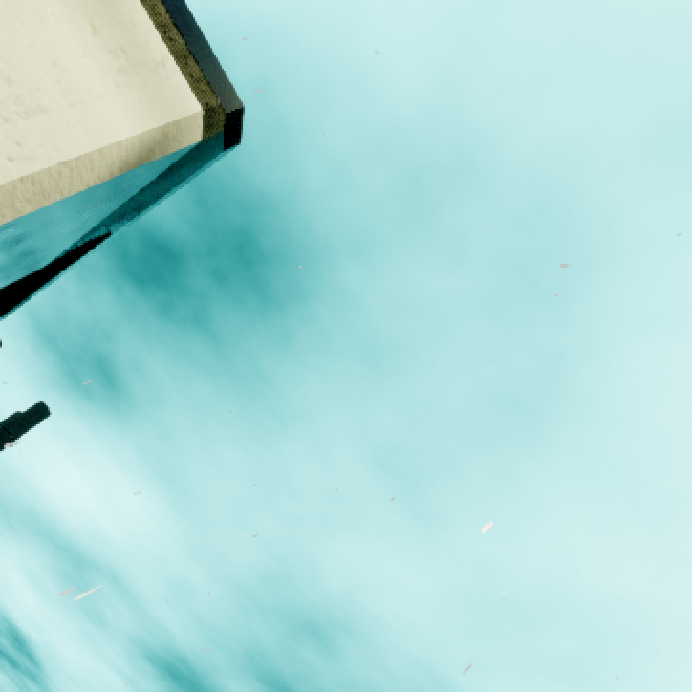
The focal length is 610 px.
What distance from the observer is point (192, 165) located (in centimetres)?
145

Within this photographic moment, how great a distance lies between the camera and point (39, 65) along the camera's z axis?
1056 mm

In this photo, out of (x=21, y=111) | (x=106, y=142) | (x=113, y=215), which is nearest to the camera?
(x=21, y=111)

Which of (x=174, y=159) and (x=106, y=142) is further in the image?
(x=174, y=159)

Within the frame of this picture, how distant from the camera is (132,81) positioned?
1.21 meters

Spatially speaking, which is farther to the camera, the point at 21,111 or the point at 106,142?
the point at 106,142

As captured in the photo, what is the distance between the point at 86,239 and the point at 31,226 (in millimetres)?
646

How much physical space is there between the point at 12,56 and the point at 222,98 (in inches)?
17.6

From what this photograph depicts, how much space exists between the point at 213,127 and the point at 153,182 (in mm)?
270

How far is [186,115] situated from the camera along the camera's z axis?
4.29 ft

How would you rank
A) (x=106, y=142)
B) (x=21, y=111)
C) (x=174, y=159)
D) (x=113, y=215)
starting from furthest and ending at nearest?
(x=113, y=215) → (x=174, y=159) → (x=106, y=142) → (x=21, y=111)

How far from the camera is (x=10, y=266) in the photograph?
151 cm

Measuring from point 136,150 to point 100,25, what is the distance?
259mm

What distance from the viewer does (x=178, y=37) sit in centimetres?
128

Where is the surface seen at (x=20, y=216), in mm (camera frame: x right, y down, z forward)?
(-581, -229, 1015)

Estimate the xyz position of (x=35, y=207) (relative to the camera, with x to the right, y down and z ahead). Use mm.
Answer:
(-564, -251, 1037)

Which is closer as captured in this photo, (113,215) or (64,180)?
(64,180)

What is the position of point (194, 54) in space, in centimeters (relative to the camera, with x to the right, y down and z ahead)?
(-34, -64, 130)

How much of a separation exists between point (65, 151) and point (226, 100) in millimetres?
421

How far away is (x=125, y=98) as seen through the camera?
1.19 m

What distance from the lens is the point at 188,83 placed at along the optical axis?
1.33 m

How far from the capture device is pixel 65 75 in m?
1.10

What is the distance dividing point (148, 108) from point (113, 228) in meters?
0.56
